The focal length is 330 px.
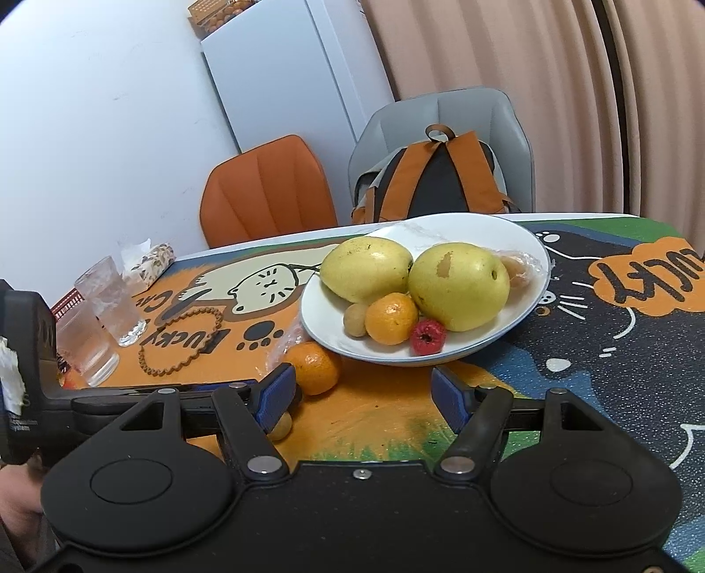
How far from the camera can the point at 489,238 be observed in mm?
290

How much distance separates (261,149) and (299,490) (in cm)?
120.1

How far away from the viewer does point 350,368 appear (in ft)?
0.809

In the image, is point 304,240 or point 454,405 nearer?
point 454,405

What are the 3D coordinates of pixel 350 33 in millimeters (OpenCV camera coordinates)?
(-44, -906, 897)

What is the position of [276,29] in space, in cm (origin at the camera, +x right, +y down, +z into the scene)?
(-29.1, -87.7, 81.7)

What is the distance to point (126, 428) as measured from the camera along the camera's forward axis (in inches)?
2.47

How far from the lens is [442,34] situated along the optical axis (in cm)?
102.7

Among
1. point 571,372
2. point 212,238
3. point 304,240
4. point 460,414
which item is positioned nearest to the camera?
point 460,414

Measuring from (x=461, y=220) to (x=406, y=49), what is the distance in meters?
1.248

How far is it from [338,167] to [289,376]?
1050 mm

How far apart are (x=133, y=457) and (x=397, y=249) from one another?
0.790ft

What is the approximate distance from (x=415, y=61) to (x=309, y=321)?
136.7 cm

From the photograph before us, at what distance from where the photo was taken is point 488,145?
0.632m

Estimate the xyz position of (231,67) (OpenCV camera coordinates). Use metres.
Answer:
(-0.485, -0.827, 0.944)

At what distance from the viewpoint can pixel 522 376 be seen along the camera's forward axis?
0.190 meters

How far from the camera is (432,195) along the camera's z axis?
0.630 m

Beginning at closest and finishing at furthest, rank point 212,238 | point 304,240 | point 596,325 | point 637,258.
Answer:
point 596,325, point 637,258, point 304,240, point 212,238

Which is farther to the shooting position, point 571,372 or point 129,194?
point 129,194

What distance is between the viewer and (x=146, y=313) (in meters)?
0.483

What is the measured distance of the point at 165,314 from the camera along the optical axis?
45.2cm

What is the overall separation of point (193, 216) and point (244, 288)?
0.771m

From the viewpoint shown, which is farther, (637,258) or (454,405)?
(637,258)
